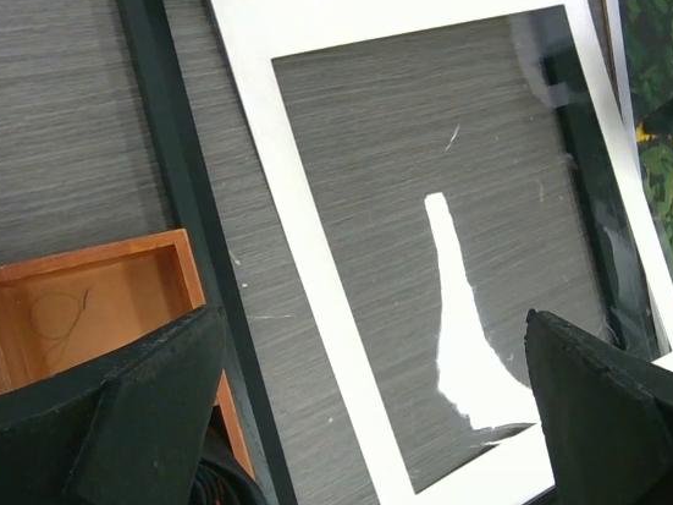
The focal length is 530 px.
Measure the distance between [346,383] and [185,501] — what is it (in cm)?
23.0

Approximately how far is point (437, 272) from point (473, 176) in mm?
81

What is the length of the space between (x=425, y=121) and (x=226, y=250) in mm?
175

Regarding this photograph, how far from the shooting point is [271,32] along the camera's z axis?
0.35 meters

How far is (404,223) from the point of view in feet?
1.23

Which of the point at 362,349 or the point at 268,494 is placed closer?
the point at 268,494

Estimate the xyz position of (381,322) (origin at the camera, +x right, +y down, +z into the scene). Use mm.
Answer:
(32, 48, 360)

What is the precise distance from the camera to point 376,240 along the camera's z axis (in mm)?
366

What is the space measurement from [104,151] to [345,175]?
0.481 ft

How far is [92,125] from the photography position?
1.015 feet

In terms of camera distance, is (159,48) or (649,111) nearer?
(159,48)

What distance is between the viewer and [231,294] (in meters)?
0.32

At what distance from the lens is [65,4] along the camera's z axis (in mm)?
311

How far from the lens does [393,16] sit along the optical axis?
0.39 meters

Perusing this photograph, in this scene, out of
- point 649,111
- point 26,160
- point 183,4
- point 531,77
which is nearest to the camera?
point 26,160

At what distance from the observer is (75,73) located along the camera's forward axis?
30.9 centimetres

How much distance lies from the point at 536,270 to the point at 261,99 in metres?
0.25

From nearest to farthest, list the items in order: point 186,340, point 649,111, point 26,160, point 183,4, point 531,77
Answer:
point 186,340 < point 26,160 < point 183,4 < point 531,77 < point 649,111

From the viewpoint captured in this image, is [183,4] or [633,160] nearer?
[183,4]

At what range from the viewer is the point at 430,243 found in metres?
0.38

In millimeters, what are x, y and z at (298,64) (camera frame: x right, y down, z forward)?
(-24, -126, 357)

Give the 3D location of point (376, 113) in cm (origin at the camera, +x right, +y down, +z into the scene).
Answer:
(3.0, -9.9, 37.5)

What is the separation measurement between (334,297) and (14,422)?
0.928 feet
